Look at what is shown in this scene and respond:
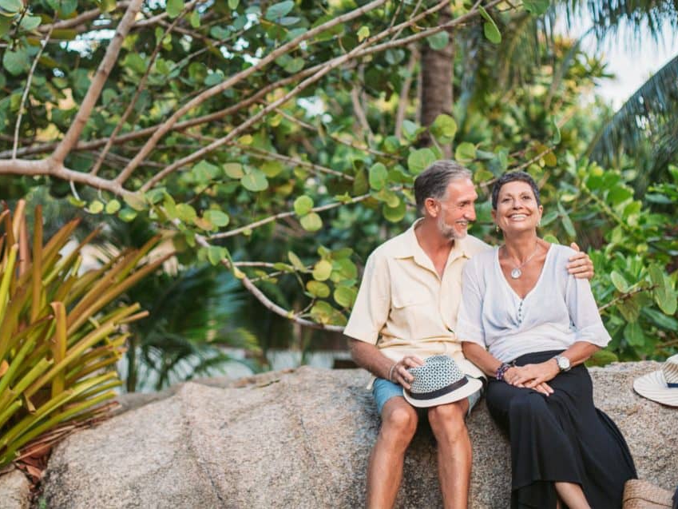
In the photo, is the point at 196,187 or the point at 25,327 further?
the point at 196,187

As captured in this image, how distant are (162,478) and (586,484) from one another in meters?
1.89

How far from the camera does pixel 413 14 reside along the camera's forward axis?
441 cm

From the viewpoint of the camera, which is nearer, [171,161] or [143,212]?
[143,212]

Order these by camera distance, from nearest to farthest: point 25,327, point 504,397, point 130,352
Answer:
point 504,397 → point 25,327 → point 130,352

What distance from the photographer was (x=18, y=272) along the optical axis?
14.6 ft

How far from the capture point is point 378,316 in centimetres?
368

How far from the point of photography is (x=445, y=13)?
19.4 feet

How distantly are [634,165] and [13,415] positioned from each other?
661 centimetres

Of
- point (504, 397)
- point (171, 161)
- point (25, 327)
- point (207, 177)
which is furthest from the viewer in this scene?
point (171, 161)

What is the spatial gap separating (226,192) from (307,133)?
187cm

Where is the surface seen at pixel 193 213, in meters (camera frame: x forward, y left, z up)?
(4.55, 0.82, 0.23)

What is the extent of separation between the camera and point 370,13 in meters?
5.49

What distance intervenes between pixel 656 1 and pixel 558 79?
1.77 metres

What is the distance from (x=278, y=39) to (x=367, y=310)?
5.78ft

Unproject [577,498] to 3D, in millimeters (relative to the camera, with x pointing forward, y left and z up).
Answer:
(2941, -880, -898)

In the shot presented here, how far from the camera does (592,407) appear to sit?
3257 millimetres

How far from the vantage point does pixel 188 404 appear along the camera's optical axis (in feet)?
13.6

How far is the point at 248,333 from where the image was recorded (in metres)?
7.76

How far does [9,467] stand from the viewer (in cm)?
402

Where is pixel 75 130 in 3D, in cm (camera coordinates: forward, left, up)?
(457, 149, 70)

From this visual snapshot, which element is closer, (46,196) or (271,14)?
(271,14)

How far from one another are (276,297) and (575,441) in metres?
5.58
